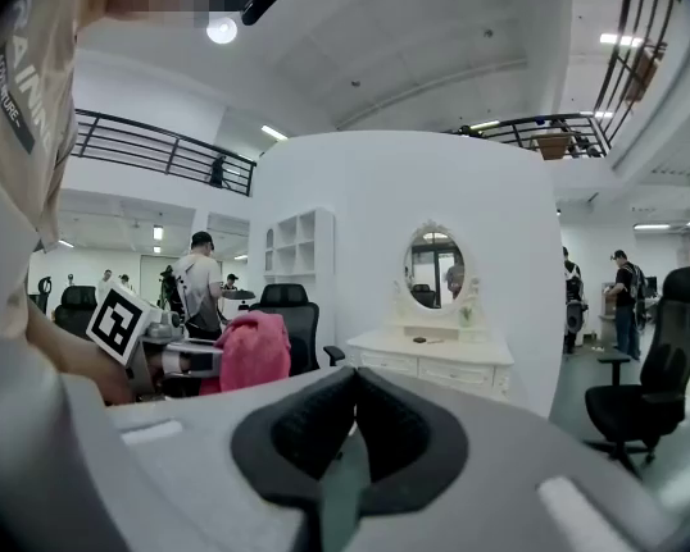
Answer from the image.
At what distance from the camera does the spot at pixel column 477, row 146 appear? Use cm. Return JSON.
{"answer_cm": 115.3}
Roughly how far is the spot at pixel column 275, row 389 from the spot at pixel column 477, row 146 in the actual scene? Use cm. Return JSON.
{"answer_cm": 186.5}
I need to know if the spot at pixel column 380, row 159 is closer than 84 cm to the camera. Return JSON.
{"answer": false}
